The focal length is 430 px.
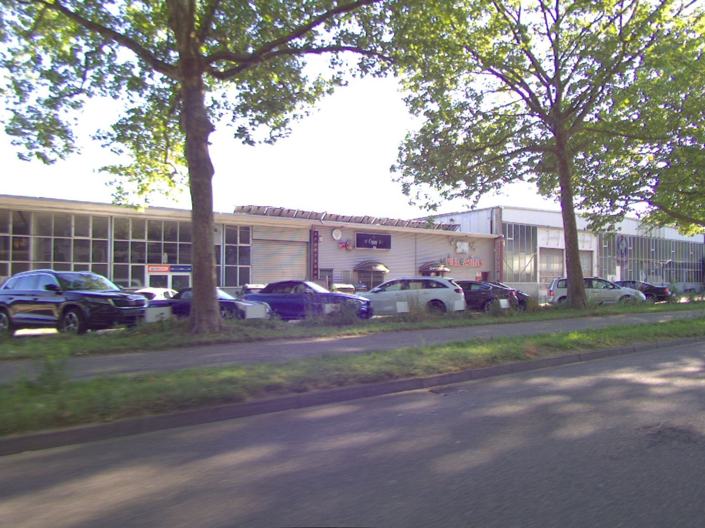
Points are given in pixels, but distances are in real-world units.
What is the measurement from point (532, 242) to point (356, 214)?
61.1 feet

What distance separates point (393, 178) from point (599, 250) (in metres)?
36.4

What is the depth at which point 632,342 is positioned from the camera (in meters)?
9.84

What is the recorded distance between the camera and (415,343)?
760cm

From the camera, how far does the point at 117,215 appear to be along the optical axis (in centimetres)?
2316

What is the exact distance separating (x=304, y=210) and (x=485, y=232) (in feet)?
52.7

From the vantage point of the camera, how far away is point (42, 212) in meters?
21.7

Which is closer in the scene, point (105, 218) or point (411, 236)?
point (105, 218)

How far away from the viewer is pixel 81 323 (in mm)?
8659

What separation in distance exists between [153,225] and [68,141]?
42.8ft

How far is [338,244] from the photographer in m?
28.3

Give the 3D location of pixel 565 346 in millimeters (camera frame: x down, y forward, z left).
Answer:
(1519, 8566, -4081)

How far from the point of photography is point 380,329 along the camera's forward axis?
951cm

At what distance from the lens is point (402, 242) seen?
103 feet

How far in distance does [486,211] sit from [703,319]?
26180 mm

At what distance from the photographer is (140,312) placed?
906 cm

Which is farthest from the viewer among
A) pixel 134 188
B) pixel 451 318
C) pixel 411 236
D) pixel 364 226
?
pixel 411 236

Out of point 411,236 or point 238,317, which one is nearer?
point 238,317

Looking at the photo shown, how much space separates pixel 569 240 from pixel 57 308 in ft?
54.9

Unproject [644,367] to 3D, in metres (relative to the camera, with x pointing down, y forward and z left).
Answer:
(1.59, 7.14, -4.62)

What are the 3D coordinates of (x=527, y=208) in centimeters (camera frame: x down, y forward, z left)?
(-473, 3946, -1550)

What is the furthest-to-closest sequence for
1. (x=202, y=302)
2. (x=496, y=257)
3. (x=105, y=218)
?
(x=496, y=257) > (x=105, y=218) > (x=202, y=302)
